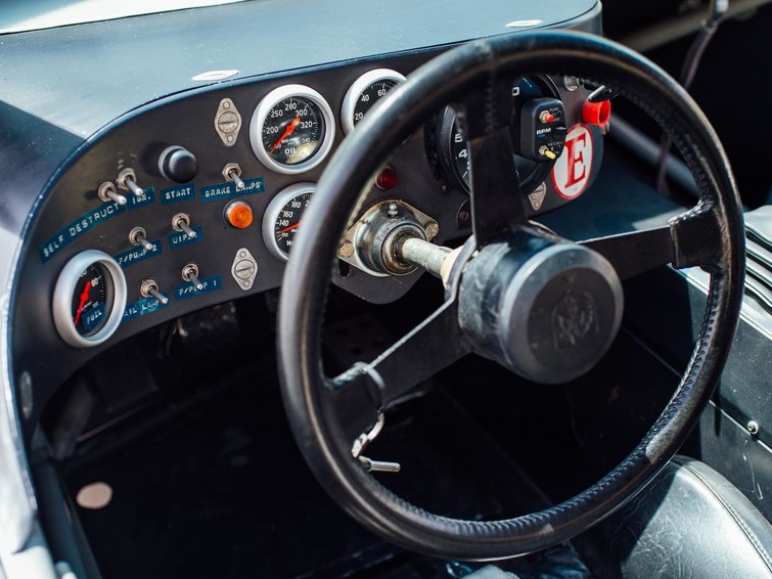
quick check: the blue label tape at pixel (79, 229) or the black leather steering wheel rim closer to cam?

The black leather steering wheel rim

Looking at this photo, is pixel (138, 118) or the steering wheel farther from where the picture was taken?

Pixel (138, 118)

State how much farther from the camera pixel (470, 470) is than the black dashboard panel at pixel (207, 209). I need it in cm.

47.2 cm

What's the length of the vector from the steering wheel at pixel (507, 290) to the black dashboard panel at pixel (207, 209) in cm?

32.3 cm

